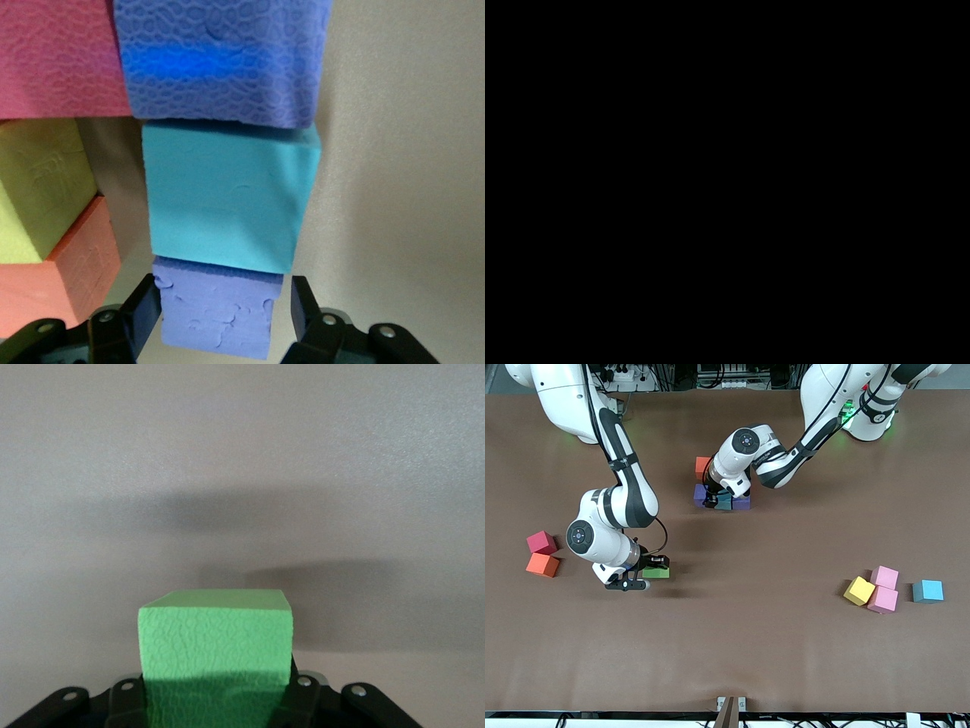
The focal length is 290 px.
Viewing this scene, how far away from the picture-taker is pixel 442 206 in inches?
6.51

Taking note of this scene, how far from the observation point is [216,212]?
11.3 cm

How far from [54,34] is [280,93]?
6.8cm

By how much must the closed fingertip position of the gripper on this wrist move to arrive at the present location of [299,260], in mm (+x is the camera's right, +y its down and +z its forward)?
(47, -11, 33)

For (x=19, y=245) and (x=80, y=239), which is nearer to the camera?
(x=19, y=245)

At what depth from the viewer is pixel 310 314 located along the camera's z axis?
0.390ft

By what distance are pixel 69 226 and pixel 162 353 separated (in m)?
0.181

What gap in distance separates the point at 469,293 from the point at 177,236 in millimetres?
201

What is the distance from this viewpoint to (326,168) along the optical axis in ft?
0.529

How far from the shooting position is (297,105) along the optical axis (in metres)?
0.088

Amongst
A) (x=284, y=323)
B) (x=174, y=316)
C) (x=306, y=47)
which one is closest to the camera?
(x=306, y=47)

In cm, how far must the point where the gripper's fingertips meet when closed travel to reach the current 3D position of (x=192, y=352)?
14.2

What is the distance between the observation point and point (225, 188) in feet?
0.350

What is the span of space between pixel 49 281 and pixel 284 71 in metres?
0.148

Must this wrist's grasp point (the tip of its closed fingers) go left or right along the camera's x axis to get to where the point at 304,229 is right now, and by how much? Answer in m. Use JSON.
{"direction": "right", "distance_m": 0.048}

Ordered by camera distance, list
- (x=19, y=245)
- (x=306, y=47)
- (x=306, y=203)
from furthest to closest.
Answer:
(x=19, y=245) > (x=306, y=203) > (x=306, y=47)

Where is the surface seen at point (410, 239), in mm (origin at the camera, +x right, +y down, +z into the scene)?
(102, 34, 179)

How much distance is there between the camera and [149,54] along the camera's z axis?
0.274 ft

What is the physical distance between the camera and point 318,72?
0.274 feet

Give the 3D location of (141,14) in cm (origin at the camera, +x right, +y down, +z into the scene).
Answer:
(-2.8, -4.6, 7.8)

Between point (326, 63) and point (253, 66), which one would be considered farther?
point (326, 63)

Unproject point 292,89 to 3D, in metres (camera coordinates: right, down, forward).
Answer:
(0.014, -0.028, 0.085)

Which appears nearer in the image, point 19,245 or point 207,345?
point 19,245

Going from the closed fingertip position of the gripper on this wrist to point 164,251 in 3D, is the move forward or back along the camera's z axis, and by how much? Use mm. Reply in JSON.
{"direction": "back", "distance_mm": 38}

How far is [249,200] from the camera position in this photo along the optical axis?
0.108 m

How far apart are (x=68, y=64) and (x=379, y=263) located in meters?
0.196

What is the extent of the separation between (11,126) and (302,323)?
0.145m
